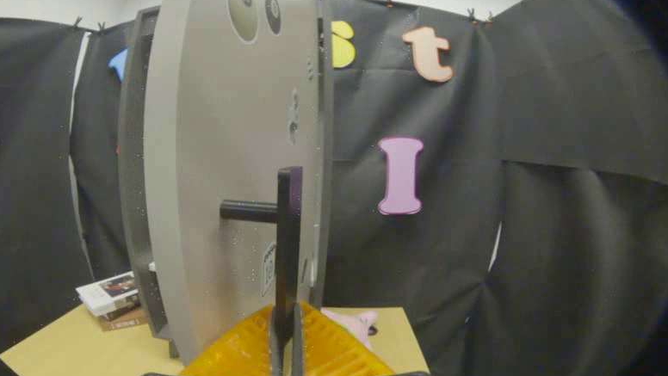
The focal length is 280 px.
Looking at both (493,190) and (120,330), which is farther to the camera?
(493,190)

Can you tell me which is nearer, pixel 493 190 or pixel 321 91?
pixel 321 91

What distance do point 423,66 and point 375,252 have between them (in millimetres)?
828

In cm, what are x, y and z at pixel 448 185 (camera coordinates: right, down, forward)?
(43.7, -1.6, 101.7)

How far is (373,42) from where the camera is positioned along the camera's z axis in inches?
37.14

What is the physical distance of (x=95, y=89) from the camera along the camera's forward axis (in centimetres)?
84.6

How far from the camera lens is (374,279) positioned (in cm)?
104.6

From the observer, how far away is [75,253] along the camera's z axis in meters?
0.823

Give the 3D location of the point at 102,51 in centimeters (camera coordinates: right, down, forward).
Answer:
(-103.1, -79.1, 84.0)

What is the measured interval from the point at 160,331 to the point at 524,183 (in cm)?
124.9

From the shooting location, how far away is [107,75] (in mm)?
857

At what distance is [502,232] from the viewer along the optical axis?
0.984 meters

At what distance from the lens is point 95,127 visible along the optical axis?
2.812 ft

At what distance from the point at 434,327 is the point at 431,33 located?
1.428m

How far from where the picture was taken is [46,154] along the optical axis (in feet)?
2.304

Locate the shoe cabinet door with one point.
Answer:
(230, 168)

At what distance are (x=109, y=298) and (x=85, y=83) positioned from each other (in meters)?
1.101

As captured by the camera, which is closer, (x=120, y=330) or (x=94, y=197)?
(x=120, y=330)
